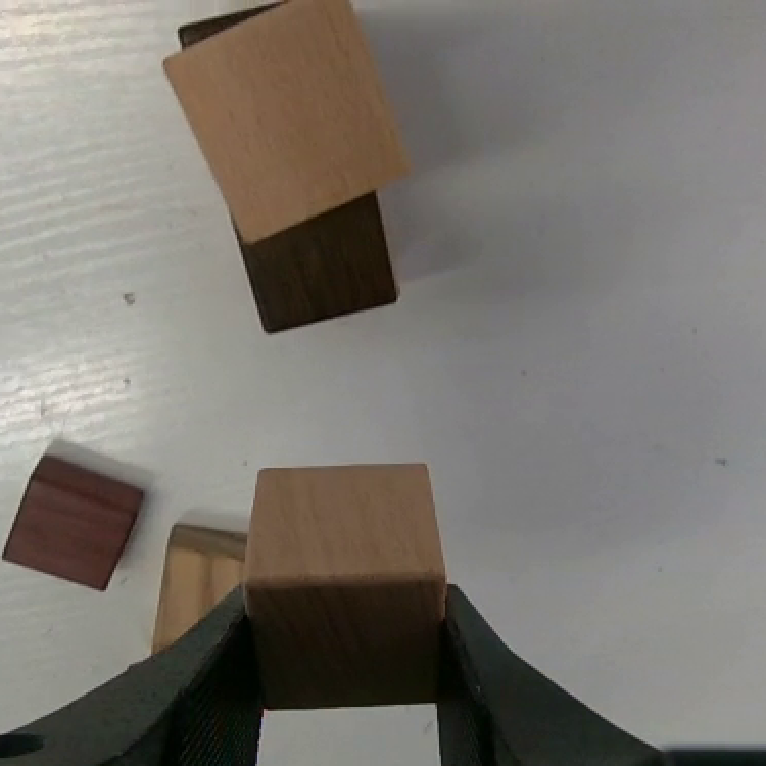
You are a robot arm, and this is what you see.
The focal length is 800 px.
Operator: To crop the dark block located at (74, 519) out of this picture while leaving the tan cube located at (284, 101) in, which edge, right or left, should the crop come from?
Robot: left
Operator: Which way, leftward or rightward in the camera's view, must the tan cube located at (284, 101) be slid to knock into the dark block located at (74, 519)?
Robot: leftward
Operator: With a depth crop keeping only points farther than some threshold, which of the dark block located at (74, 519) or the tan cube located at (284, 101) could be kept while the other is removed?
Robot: the dark block
